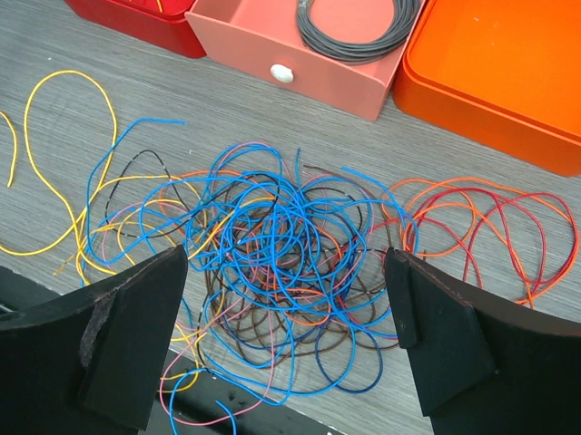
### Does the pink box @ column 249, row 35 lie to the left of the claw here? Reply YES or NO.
YES

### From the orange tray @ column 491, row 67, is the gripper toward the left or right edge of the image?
left

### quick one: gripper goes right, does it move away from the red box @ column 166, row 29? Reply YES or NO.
YES

